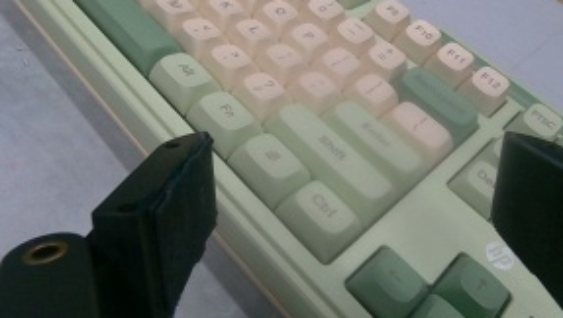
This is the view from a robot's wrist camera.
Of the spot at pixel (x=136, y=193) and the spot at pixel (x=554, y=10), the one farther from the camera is the spot at pixel (x=554, y=10).
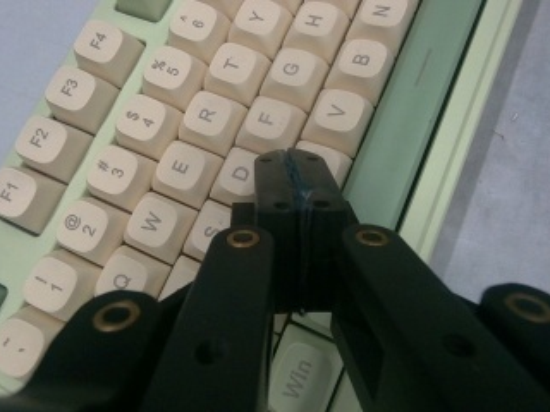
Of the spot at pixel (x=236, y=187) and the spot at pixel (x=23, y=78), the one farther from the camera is the spot at pixel (x=23, y=78).
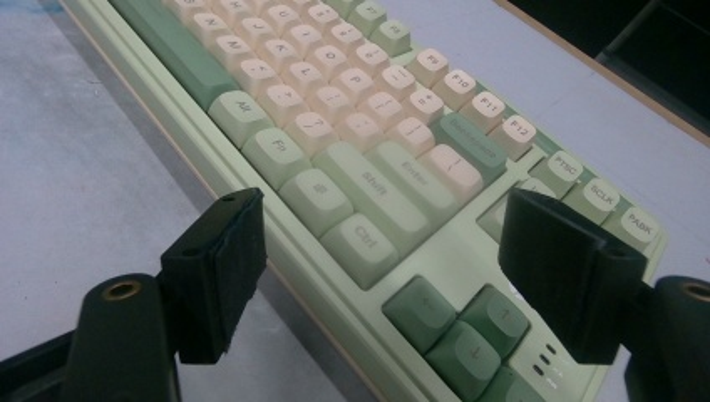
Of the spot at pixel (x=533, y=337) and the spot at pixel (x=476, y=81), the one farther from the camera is the spot at pixel (x=476, y=81).
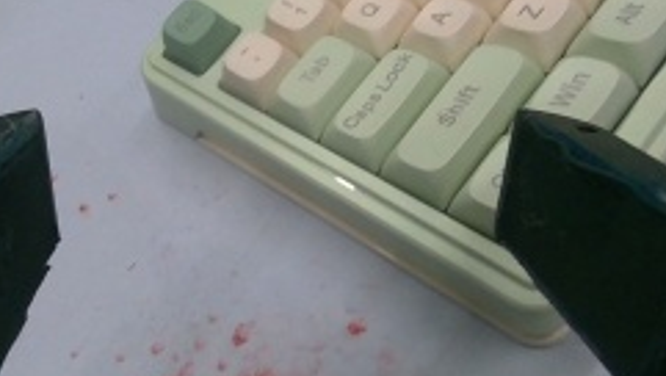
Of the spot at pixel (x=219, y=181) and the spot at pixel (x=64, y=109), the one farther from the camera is the spot at pixel (x=64, y=109).
